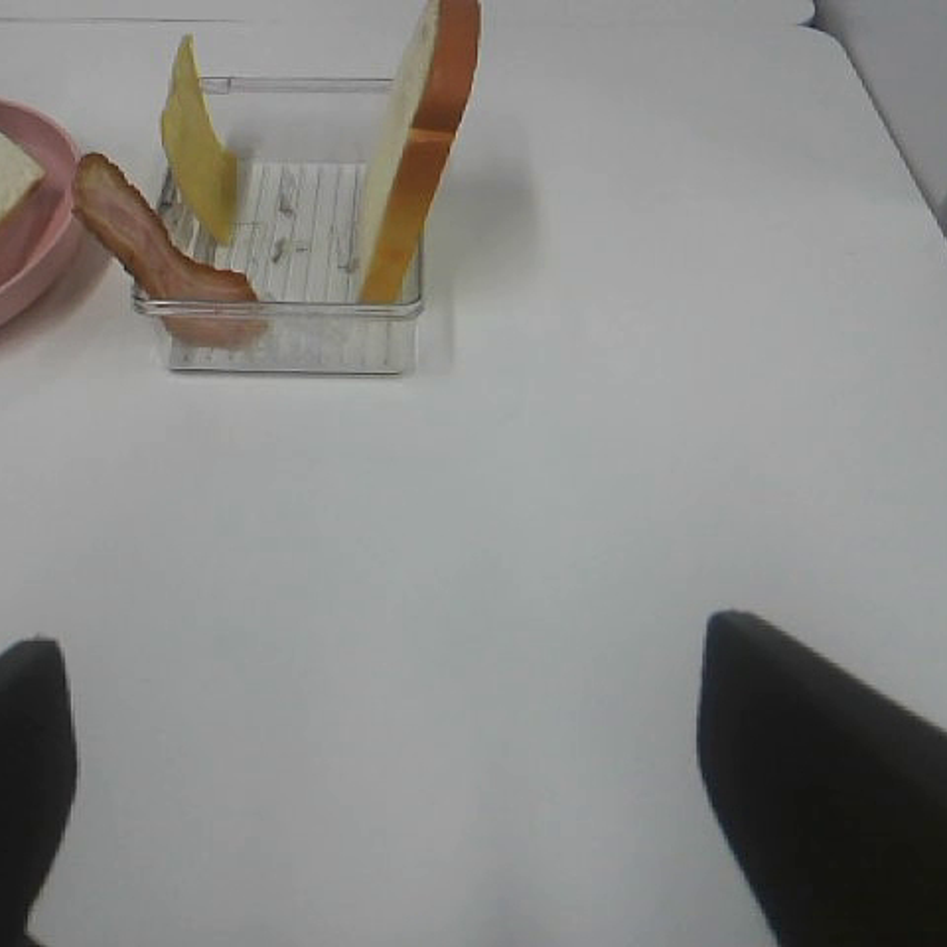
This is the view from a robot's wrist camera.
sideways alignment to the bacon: 0.107 m left
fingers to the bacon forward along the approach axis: 0.340 m
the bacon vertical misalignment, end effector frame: 0.013 m up
